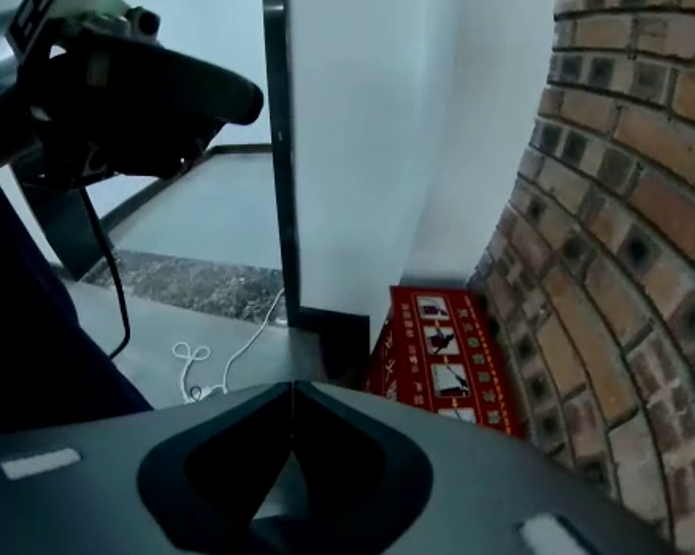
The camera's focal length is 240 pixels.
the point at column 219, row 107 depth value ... 94 mm.
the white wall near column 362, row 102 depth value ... 493 mm.
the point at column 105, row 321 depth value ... 906 mm.
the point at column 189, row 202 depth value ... 1922 mm.
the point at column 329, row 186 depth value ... 646 mm.
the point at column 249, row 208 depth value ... 1898 mm.
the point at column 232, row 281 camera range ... 1269 mm.
